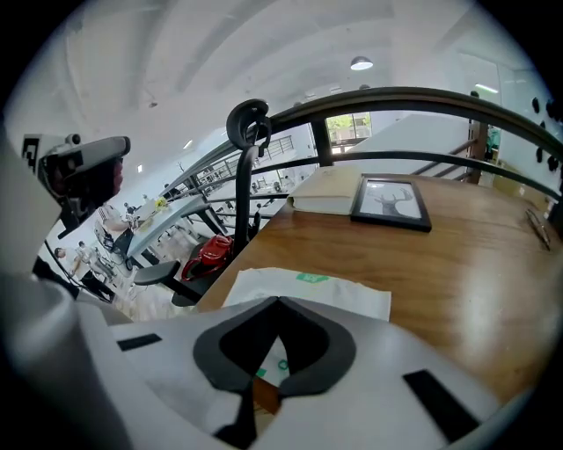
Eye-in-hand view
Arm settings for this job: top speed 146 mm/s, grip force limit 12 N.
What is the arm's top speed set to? 146 mm/s
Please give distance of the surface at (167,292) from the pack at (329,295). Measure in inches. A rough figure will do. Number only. 89
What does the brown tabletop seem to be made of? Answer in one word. Wood
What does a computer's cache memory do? Keeps often-used data ready for quick access
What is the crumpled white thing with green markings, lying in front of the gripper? It looks like a white plastic bag or packet with green print.
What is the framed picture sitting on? The framed picture is sitting on the wooden table.
